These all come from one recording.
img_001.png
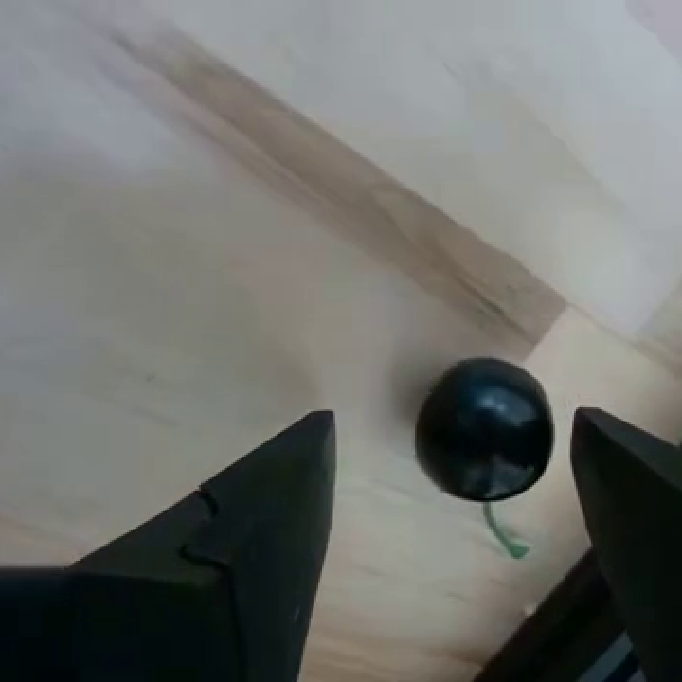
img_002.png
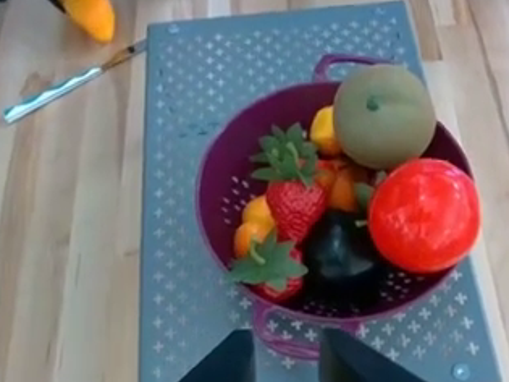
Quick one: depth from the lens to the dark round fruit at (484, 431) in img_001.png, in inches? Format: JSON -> {"estimate_in": 4.1}
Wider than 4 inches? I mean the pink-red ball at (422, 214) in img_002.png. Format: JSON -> {"estimate": false}
